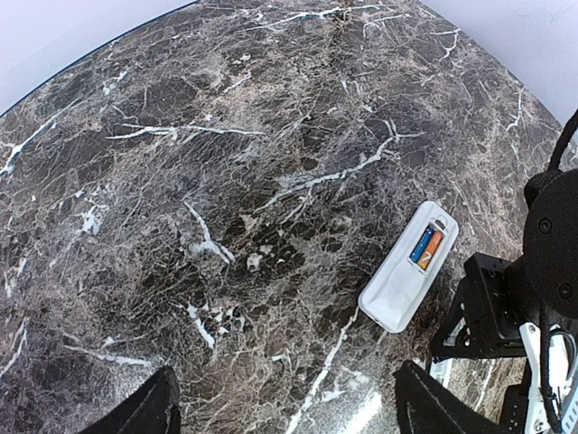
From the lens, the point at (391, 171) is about 312 mm away.
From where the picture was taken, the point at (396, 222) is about 289 mm away.
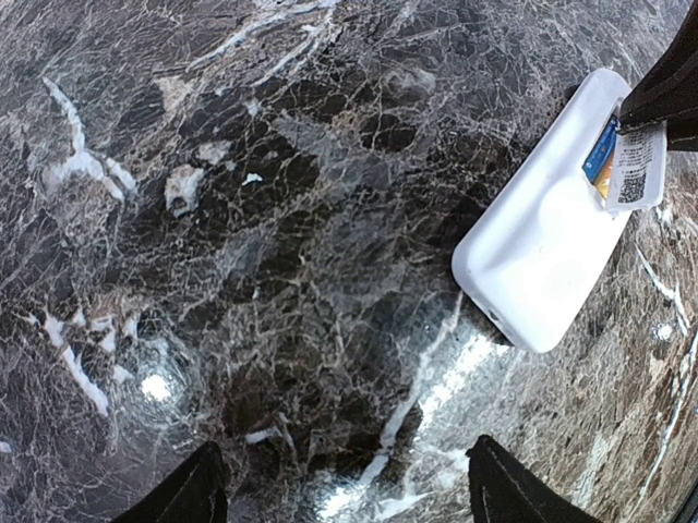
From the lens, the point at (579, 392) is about 127 mm away.
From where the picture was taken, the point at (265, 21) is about 118 mm away.
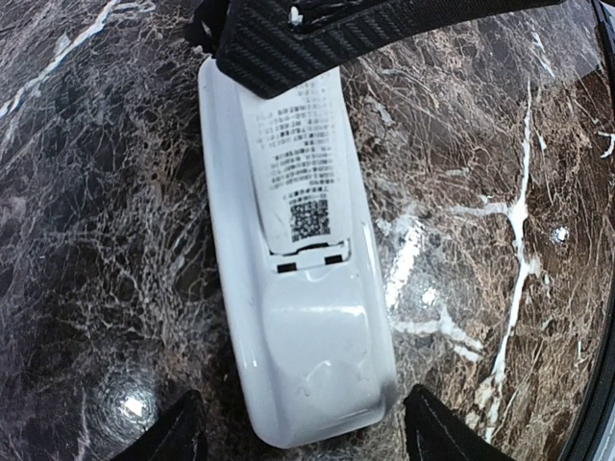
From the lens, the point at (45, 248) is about 93 mm away.
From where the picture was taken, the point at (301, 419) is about 84 mm away.
